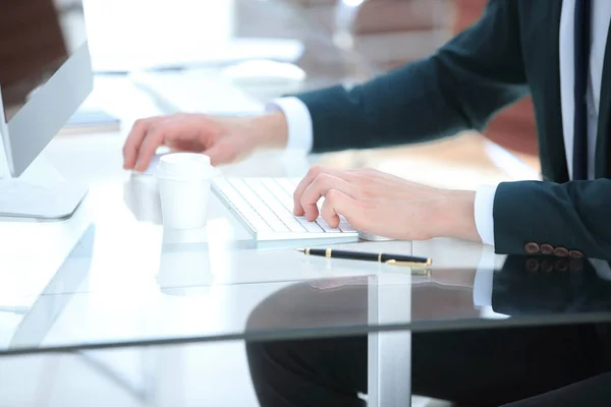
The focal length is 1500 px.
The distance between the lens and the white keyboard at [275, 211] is 165.1 cm.
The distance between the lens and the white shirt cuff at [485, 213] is 156.1 cm.
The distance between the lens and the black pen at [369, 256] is 152.4 cm.
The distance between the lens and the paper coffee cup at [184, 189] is 158.9 cm.
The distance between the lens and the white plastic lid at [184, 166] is 158.2 cm.
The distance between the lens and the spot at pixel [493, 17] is 202.2 cm.
